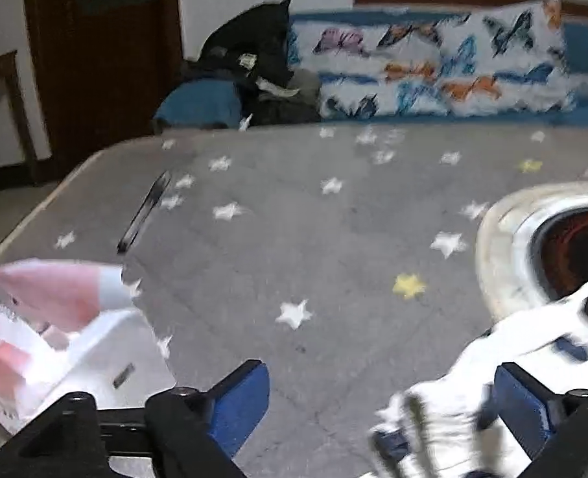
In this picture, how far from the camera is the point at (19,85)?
That's 2.17 meters.
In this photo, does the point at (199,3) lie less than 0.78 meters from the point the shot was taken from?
No.
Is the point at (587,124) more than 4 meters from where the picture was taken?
No.
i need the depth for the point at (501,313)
About 0.26 meters.
